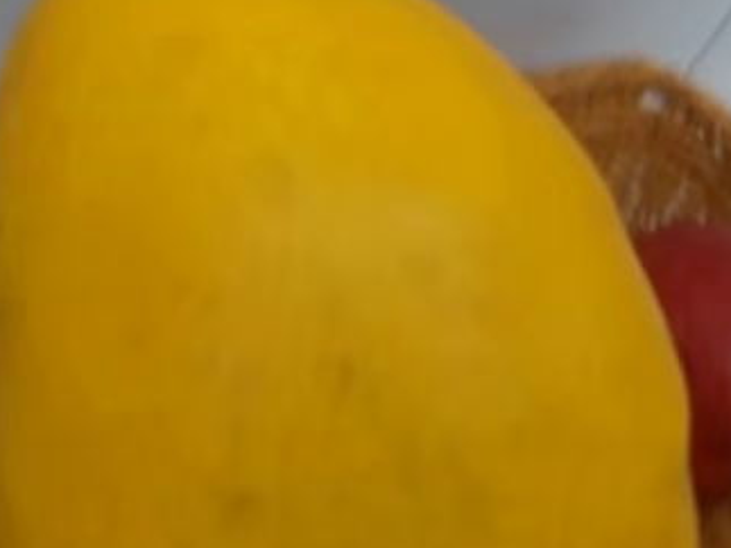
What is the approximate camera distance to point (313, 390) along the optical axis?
7.9cm

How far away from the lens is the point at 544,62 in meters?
0.42

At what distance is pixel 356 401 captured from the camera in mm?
80

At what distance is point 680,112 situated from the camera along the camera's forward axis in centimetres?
41.9

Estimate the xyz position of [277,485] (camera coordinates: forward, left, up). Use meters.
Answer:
(0.079, 0.005, -0.012)

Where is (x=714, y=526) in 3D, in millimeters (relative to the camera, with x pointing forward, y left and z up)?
(395, -96, -70)

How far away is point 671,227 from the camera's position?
1.212 feet

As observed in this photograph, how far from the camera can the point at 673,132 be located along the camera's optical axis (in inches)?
16.56

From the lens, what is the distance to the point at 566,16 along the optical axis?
0.41 metres

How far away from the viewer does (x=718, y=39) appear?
1.526 ft

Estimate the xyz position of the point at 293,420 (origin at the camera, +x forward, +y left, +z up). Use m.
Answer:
(0.079, 0.004, -0.008)

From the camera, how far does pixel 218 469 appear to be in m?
0.08
